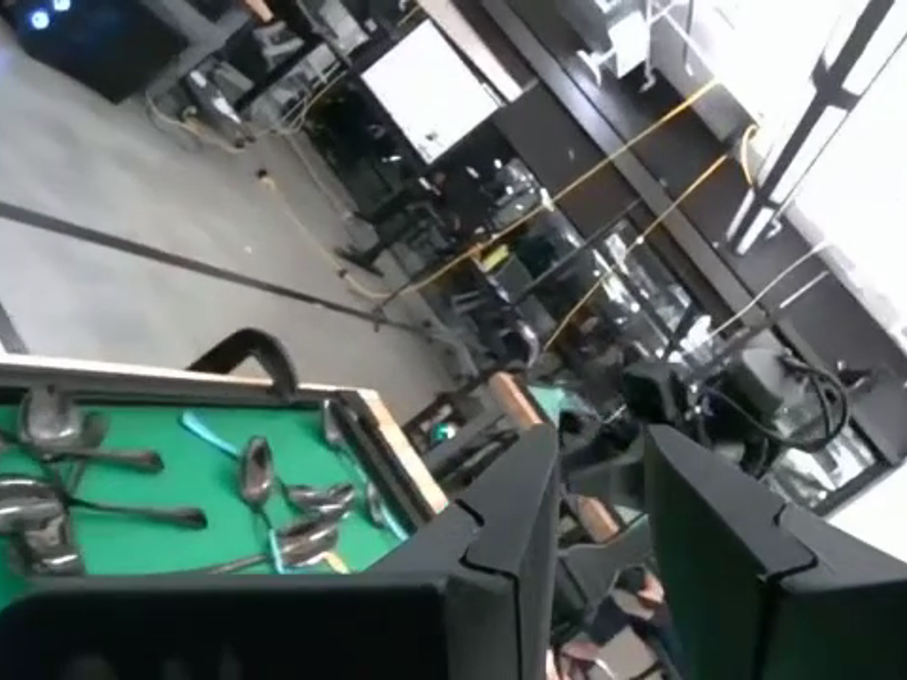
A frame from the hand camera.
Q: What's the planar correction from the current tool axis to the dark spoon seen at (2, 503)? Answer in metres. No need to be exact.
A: 0.31 metres left and 0.14 metres down
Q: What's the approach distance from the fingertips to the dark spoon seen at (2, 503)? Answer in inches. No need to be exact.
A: 7 inches
